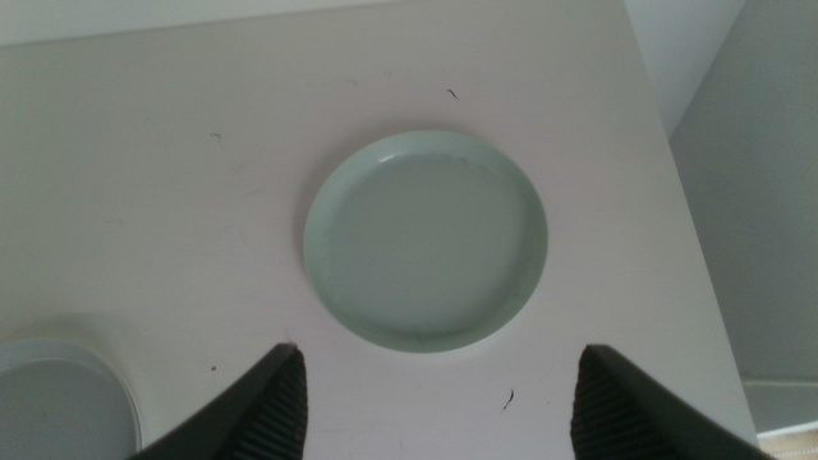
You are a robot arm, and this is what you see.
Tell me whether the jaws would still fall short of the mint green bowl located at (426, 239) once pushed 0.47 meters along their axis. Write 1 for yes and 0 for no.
0
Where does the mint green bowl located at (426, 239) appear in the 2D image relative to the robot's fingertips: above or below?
above
